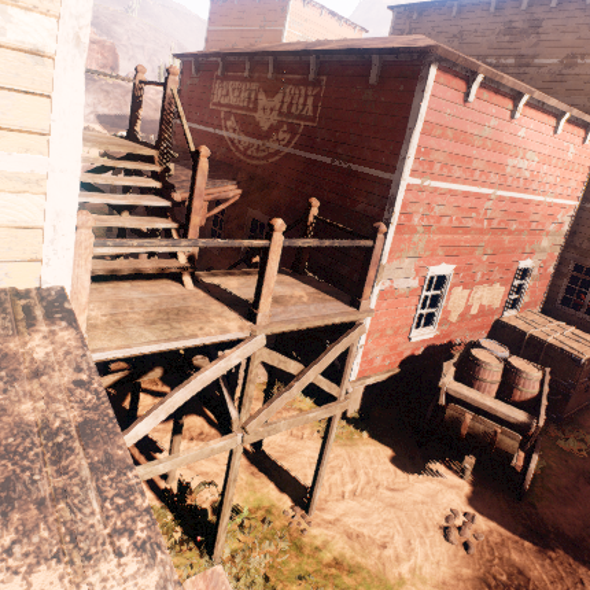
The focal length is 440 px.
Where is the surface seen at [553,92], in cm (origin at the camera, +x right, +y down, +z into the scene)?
(796, -629, 1304)

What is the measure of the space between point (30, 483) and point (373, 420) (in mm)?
8625

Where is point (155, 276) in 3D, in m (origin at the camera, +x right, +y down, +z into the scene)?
(-1.78, -0.27, 5.56)

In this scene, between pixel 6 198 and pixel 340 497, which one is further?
pixel 340 497

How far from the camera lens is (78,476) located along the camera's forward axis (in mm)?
1777

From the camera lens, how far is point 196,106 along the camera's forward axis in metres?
13.1

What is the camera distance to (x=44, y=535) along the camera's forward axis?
5.10 ft

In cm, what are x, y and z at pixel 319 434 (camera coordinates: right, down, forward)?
(44, 260, 890)

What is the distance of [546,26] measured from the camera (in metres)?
12.9

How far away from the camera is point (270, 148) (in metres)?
10.3

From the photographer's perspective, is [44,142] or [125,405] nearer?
[44,142]

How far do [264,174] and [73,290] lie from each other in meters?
7.74

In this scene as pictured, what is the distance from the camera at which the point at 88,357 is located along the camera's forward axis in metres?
2.32

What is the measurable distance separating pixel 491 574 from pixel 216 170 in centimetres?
957

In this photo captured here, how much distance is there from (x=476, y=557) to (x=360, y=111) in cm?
751

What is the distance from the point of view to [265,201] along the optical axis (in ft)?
34.9

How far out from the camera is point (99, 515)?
5.50 ft

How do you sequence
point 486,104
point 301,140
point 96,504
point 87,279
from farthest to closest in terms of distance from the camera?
point 301,140, point 486,104, point 87,279, point 96,504

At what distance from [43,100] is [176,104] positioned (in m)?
3.62

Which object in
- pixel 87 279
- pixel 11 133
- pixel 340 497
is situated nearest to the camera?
pixel 11 133

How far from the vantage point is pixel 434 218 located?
8548mm

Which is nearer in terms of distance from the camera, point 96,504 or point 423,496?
point 96,504

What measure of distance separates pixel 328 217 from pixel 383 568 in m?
5.83
